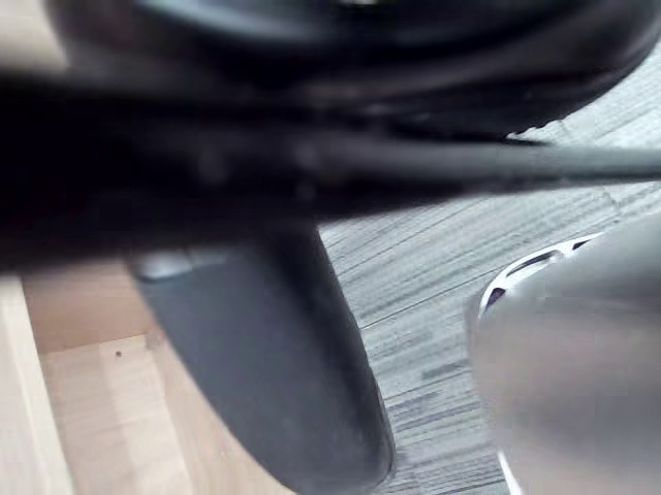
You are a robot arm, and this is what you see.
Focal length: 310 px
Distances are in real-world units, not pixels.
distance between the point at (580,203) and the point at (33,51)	66 cm.
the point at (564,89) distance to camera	10 cm.
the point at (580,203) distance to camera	51 cm.
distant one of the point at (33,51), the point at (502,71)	The point at (33,51).
